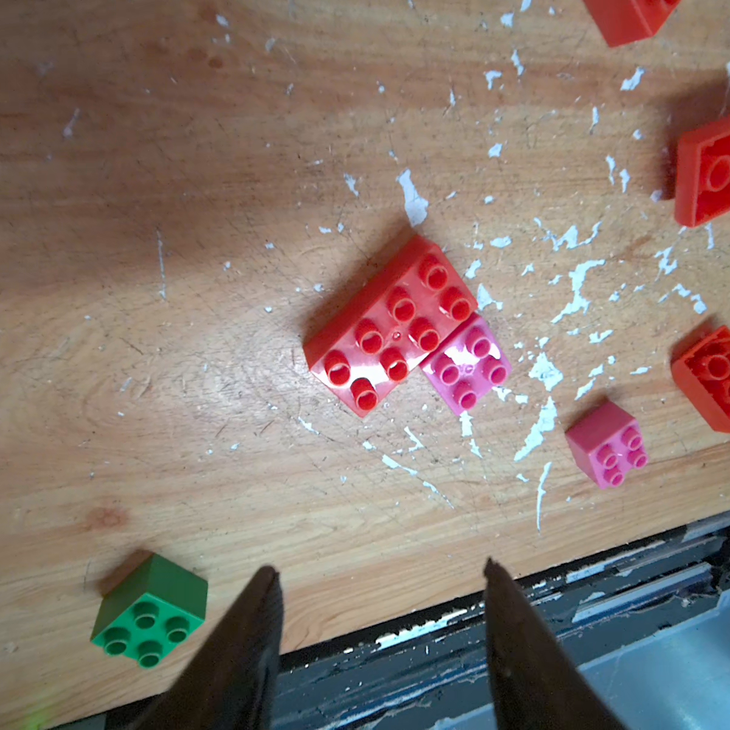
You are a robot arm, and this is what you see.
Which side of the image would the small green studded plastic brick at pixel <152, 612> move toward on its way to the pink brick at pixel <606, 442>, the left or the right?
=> right
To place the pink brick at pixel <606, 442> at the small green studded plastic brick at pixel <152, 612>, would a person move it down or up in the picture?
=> down
